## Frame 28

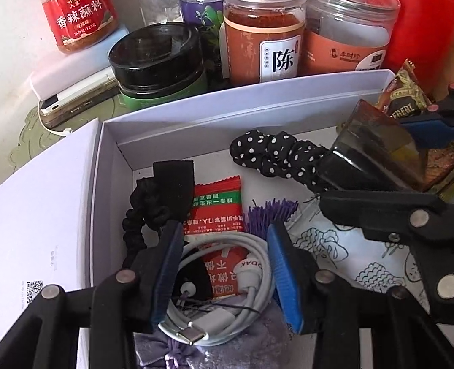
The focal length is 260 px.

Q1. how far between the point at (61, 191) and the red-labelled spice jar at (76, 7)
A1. Best guess: 16.9 cm.

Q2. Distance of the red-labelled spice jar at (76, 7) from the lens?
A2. It's about 16.4 cm away.

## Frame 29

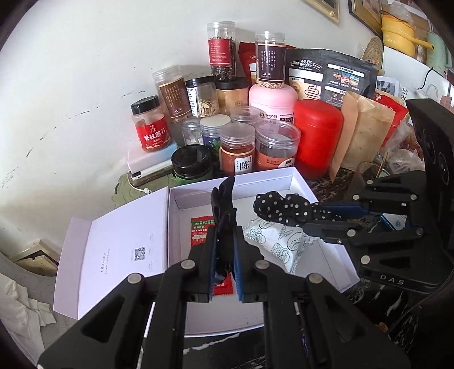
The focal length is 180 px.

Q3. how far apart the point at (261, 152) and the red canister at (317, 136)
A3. Looks like 11.3 cm.

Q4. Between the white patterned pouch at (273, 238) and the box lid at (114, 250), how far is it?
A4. I'd say 24.7 cm.

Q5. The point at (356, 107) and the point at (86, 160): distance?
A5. I'd say 59.0 cm.

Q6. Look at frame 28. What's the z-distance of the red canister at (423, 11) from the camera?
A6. About 13.6 cm.

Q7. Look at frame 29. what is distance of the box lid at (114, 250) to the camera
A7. 22.5 cm.

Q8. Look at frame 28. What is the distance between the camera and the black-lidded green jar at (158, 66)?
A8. The depth is 15.6 cm.

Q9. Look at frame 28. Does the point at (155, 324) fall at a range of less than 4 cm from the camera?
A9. no

